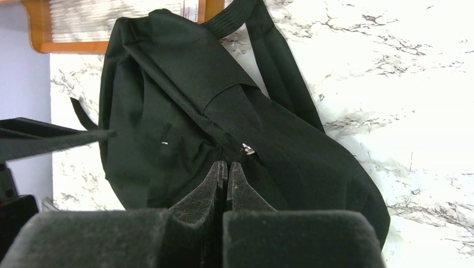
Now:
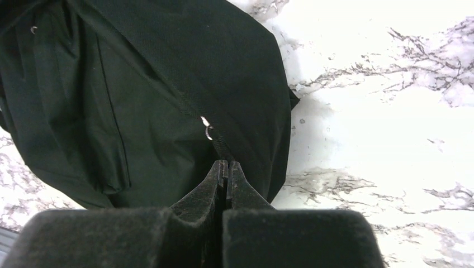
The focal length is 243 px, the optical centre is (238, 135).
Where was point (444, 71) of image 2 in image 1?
out of view
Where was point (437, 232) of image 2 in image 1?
out of view
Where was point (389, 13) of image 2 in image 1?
out of view
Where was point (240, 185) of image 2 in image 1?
on the gripper
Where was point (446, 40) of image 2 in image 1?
out of view
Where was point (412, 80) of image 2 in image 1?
out of view
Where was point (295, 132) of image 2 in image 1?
hidden
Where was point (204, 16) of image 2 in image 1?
[307, 145]
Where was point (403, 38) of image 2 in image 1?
out of view
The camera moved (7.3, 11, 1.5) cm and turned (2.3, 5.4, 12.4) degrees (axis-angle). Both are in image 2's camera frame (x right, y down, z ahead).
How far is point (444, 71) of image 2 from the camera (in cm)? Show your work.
Match in image 1: out of view, so can't triangulate
Depth ≈ 21.3 cm
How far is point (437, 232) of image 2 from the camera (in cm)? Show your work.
Match in image 1: out of view, so can't triangulate
Depth ≈ 23.8 cm
